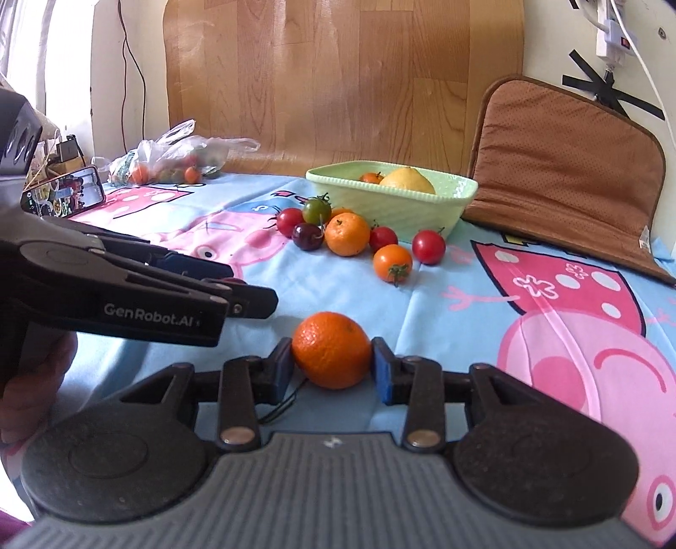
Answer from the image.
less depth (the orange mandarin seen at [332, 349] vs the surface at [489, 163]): orange mandarin seen at [332, 349]
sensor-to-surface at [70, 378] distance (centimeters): 12.8
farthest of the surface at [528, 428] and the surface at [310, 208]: surface at [310, 208]
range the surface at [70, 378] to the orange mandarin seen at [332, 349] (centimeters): 15.4
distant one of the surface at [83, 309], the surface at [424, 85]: surface at [424, 85]
